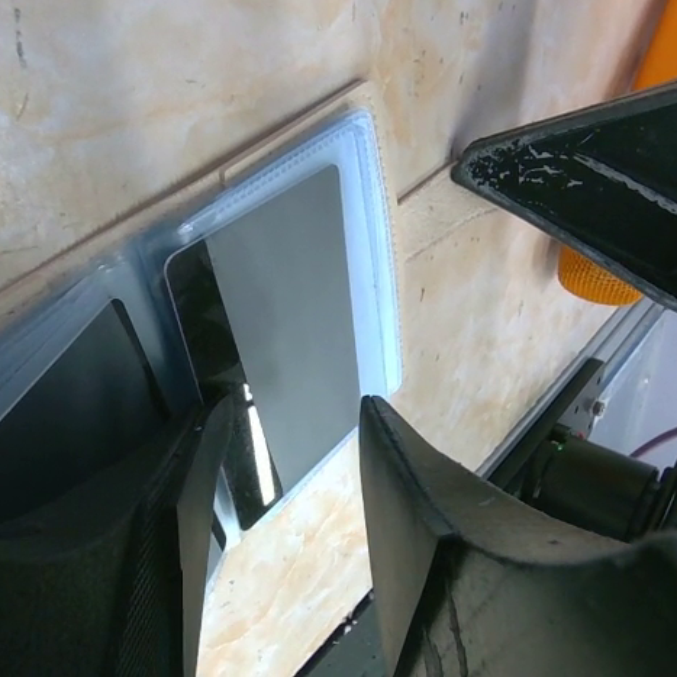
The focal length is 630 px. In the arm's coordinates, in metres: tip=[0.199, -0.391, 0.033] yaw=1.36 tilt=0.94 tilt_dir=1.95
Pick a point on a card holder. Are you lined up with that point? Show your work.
Card holder: pixel (381, 273)
Where the gripper would land if it went straight down: (232, 387)
Error right in the picture ~ 0.064 m
Error up in the picture ~ 0.016 m
Picture right, in the arm's axes = (cos(yaw), sin(yaw)) = (cos(1.36), sin(1.36)) = (0.209, 0.978)
Picture up, in the arm's axes = (-sin(yaw), cos(yaw)) = (-0.978, 0.209)
Move = error right * picture right + error up * picture up = 0.064 * (0.209, 0.978) + 0.016 * (-0.978, 0.209) = (-0.002, 0.066) m
Target = tip + move = (0.199, -0.391) + (-0.002, 0.066) = (0.197, -0.325) m
Length of the move = sqrt((-0.002)**2 + 0.066**2) = 0.066 m
Lined up (within 0.02 m)? 0.066 >= 0.02, so no
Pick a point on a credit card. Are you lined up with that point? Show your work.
Credit card: pixel (284, 316)
Where the gripper would land if it went straight down: (232, 387)
Error right in the picture ~ 0.019 m
Error up in the picture ~ 0.014 m
Picture right, in the arm's axes = (cos(yaw), sin(yaw)) = (cos(1.36), sin(1.36)) = (0.209, 0.978)
Picture up, in the arm's axes = (-sin(yaw), cos(yaw)) = (-0.978, 0.209)
Move = error right * picture right + error up * picture up = 0.019 * (0.209, 0.978) + 0.014 * (-0.978, 0.209) = (-0.010, 0.022) m
Target = tip + move = (0.199, -0.391) + (-0.010, 0.022) = (0.189, -0.369) m
Length of the move = sqrt((-0.010)**2 + 0.022**2) = 0.024 m
Lined up (within 0.02 m)? 0.024 >= 0.02, so no
